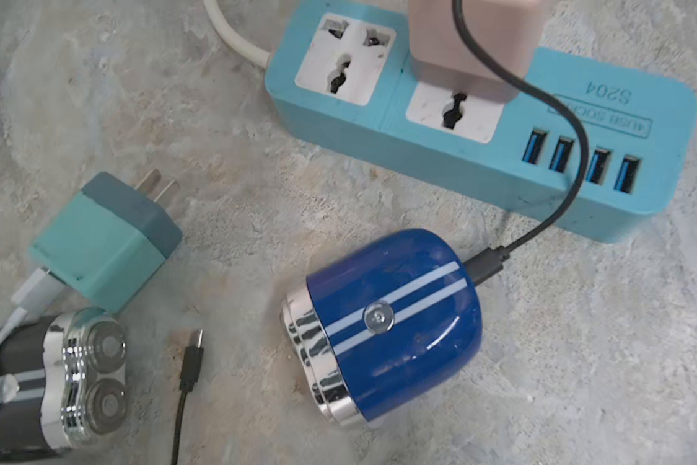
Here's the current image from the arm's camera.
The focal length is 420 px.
Question: Say which is more distant from the camera: the teal adapter at column 113, row 235 or the blue shaver at column 381, row 317.
Answer: the teal adapter

Question: So how far away from us is the teal power strip at column 637, row 111 in this picture?
Answer: 14 centimeters

Question: how long is the teal adapter at column 113, row 235
Answer: 6 centimeters

Question: narrower than 9 centimeters, the blue shaver at column 381, row 317?
Answer: yes

